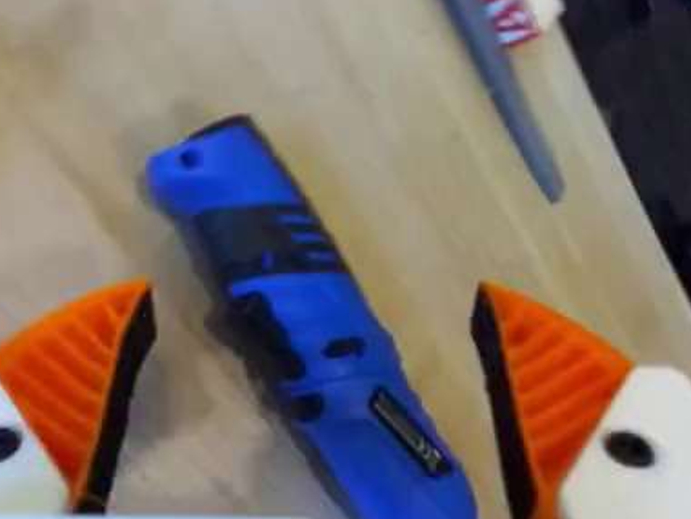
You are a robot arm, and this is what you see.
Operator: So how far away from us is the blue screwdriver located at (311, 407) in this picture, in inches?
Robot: 9.2 in
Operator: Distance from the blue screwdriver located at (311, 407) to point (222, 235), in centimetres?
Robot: 6.9 cm
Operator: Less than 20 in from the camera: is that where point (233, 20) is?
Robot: yes
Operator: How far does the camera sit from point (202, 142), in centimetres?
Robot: 20.7 cm
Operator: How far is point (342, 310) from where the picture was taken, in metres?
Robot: 0.231 m
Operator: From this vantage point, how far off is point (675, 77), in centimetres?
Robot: 257.7 cm
